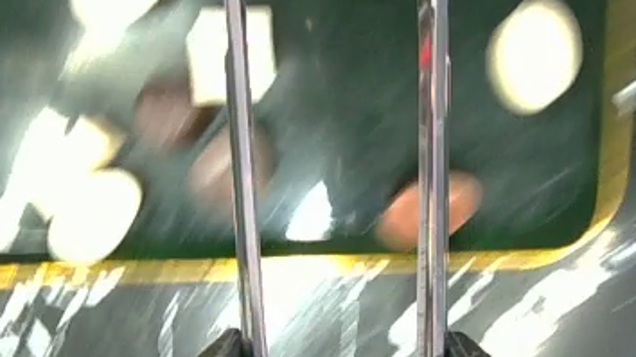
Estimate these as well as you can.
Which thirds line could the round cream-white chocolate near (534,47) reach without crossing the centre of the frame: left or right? right
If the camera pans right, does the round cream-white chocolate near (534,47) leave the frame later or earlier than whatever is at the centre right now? later
